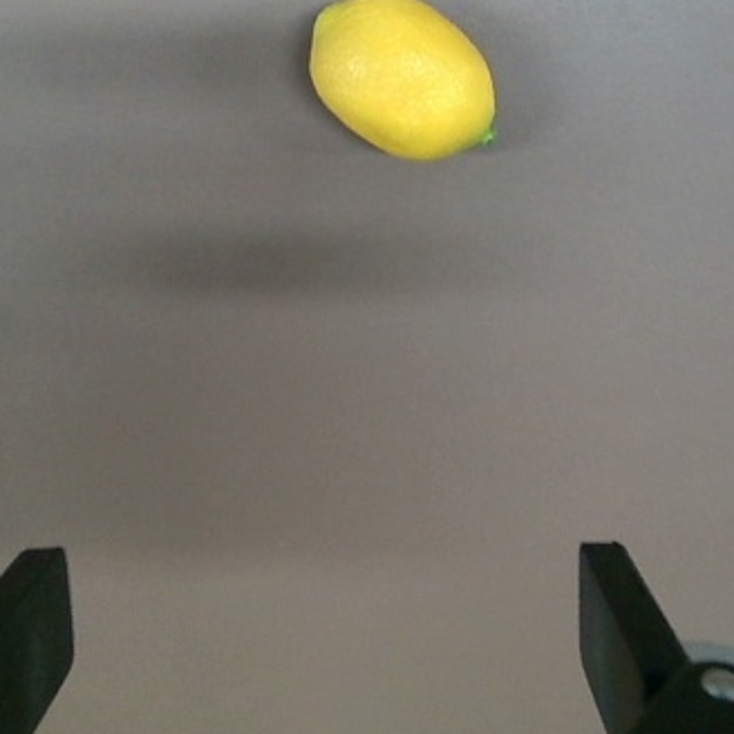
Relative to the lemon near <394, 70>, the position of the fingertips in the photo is lower.
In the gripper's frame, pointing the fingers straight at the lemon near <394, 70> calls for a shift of 17 millimeters right and 107 millimeters up.
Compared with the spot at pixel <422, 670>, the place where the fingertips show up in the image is higher.
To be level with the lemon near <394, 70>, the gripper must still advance 205 millimeters.
